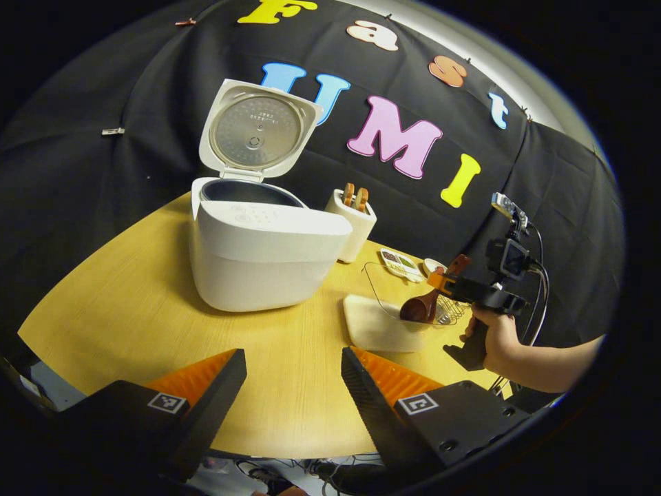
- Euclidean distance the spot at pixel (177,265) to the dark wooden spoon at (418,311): 49.6 centimeters.
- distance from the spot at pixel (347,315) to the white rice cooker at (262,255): 23.2 centimeters.
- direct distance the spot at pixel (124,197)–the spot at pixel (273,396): 91.8 centimeters.
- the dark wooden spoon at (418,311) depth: 42.5 centimeters.
